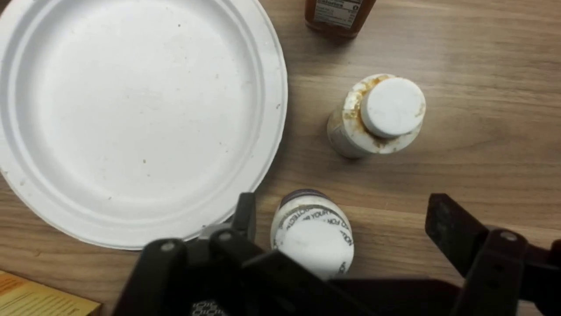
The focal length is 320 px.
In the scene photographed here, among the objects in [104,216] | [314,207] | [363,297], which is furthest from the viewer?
[104,216]

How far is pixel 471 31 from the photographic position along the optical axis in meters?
0.24

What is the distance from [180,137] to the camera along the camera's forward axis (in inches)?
9.50

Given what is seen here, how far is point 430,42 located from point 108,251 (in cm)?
28.7

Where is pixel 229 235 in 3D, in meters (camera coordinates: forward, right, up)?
(0.115, -0.019, -0.027)

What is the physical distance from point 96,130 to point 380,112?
0.685 feet

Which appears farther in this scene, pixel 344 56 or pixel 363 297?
pixel 344 56

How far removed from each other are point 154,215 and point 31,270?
0.356 feet

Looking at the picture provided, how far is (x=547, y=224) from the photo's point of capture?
23.5 centimetres

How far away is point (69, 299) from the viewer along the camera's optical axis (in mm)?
233

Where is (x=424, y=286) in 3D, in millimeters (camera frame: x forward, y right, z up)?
(93, 41, -36)

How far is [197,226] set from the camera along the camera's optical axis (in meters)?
0.22

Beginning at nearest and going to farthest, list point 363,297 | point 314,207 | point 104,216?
point 363,297 < point 314,207 < point 104,216

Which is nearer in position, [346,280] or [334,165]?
[346,280]

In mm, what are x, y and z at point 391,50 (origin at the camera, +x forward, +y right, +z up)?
(239, 81, 82)

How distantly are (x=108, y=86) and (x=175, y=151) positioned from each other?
0.07 m

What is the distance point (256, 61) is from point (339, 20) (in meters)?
0.06

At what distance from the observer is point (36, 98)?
0.785ft

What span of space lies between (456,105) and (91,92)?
0.27m

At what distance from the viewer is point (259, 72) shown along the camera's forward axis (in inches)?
8.87

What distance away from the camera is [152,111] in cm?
24.2

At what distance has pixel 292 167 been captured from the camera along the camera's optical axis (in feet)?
0.79
